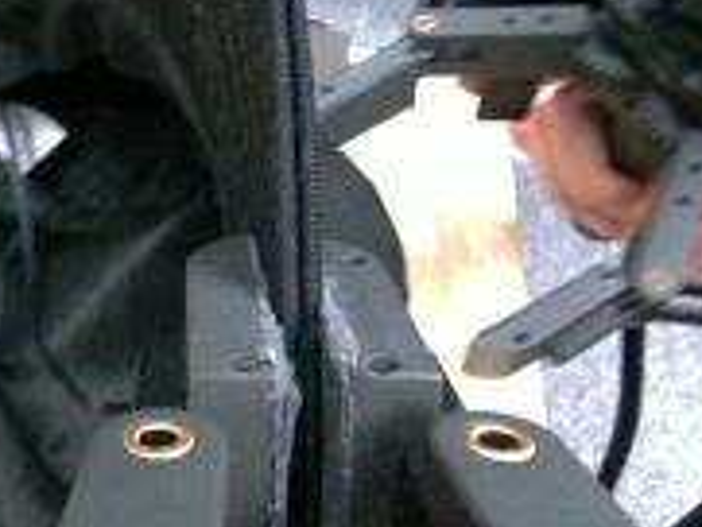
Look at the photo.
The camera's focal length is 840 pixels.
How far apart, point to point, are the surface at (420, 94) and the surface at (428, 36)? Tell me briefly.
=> Just about 0.146 meters.
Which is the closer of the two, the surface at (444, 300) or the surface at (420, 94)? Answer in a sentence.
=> That's the surface at (444, 300).
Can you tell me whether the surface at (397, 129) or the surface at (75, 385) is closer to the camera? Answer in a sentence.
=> The surface at (75, 385) is closer to the camera.
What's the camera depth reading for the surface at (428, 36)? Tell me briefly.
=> 0.245 meters or so.
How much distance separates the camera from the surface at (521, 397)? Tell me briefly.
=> Depth: 0.311 meters.
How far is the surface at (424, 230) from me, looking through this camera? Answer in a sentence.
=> I'd say 0.343 meters.
